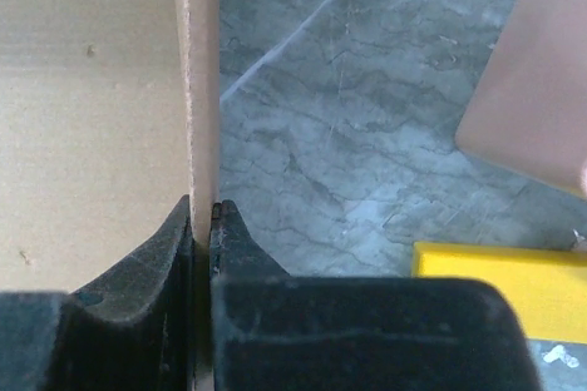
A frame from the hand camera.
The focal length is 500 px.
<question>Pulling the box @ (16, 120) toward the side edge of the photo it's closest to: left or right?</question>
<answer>left</answer>
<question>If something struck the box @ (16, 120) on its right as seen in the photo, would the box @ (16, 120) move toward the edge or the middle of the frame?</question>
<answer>the edge</answer>
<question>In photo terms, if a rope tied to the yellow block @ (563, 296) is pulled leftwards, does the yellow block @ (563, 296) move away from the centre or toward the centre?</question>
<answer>toward the centre</answer>
